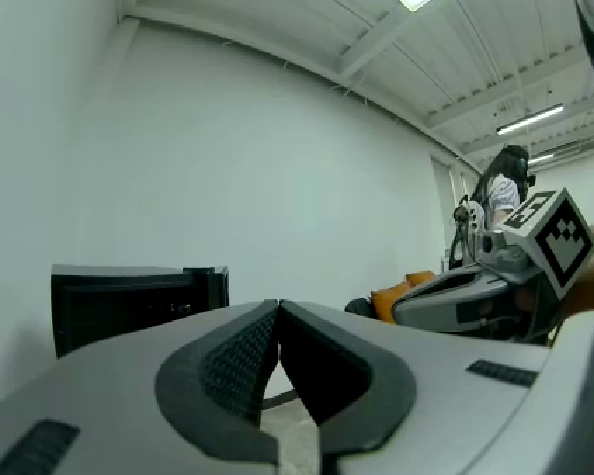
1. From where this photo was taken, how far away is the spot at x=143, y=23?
Roughly 86 cm
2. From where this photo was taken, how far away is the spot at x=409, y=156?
Roughly 264 cm
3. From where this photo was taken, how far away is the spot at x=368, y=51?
Roughly 141 cm
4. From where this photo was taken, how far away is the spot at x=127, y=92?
Roughly 89 cm
